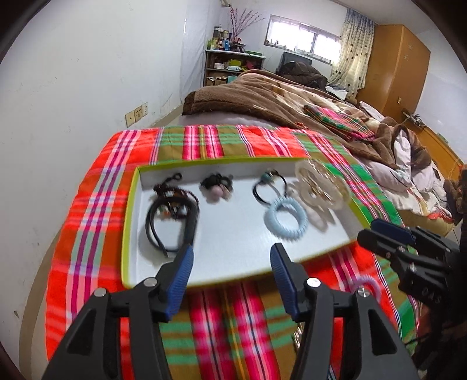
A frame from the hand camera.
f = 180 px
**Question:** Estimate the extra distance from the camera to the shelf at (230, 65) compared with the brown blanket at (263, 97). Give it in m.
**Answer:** Around 1.235m.

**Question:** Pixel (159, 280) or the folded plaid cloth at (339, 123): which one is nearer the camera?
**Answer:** Pixel (159, 280).

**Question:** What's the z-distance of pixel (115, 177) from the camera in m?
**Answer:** Around 0.224m.

